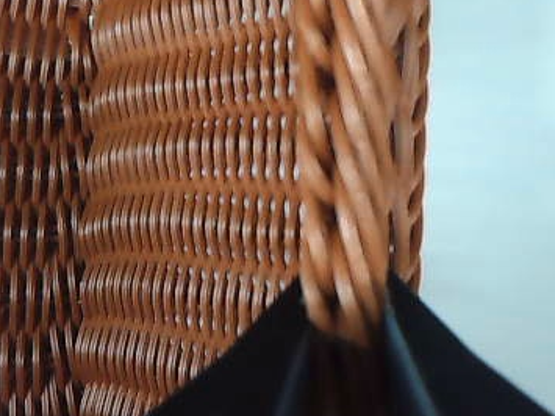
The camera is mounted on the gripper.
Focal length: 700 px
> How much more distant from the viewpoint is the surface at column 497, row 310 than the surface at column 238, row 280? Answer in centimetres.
6.7 cm
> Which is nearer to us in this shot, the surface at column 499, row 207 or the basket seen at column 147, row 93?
The basket seen at column 147, row 93
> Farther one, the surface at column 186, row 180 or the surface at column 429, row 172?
The surface at column 429, row 172
